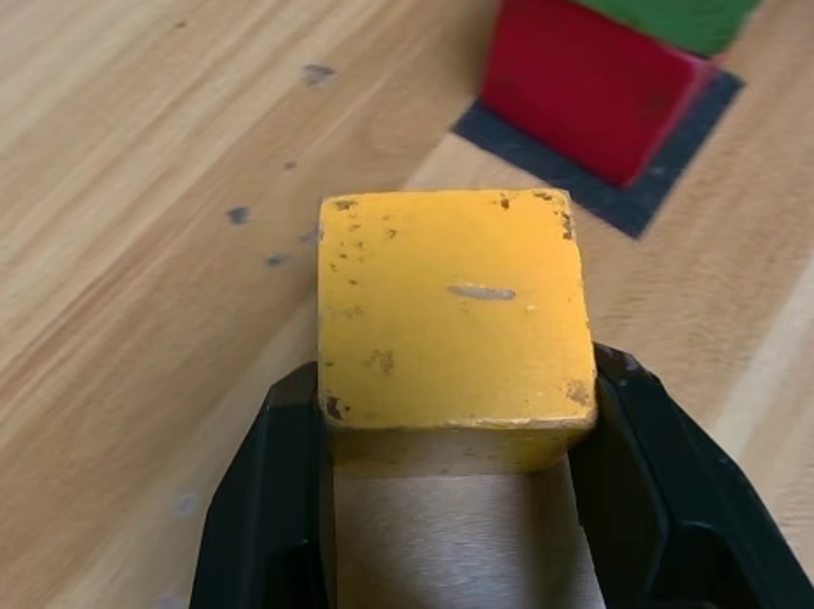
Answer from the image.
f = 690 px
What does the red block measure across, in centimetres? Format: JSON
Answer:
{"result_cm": 4.1}
